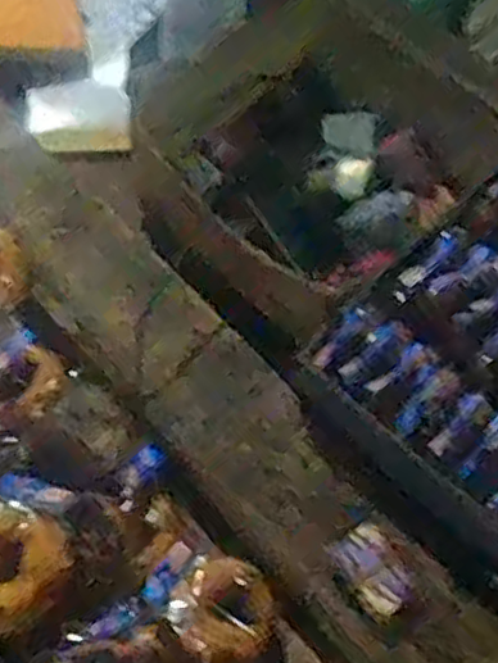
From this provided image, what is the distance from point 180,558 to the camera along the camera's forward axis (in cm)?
61.4

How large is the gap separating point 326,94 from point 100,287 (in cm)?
28.9

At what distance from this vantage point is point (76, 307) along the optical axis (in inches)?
27.60

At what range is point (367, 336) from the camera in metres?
0.626

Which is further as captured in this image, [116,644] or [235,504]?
[235,504]

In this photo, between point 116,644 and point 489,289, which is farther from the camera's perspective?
point 489,289

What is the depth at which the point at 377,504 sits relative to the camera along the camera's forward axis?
2.029 feet

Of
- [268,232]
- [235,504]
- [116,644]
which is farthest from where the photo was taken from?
[268,232]

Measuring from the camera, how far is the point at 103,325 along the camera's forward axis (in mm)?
689

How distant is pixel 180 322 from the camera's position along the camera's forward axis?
0.691 metres

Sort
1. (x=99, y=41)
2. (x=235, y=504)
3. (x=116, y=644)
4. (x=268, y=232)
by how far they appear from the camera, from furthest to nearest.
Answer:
(x=99, y=41) → (x=268, y=232) → (x=235, y=504) → (x=116, y=644)

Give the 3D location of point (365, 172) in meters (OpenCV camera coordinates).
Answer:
(0.107, -0.147, 0.794)

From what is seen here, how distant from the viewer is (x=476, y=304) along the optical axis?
2.099 ft

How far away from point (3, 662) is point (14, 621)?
3.1 centimetres

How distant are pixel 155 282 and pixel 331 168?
20.8 centimetres

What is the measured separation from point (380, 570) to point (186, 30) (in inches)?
20.21

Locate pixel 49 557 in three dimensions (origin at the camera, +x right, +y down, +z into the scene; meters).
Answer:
(-0.136, 0.155, 0.559)

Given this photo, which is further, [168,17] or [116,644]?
[168,17]

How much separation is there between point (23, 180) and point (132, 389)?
0.841ft

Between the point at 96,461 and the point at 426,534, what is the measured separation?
25.3 cm

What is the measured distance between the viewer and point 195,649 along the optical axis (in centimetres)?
58.1

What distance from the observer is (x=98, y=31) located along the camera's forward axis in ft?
3.085

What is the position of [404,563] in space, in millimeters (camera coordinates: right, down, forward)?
(111, 167, 600)
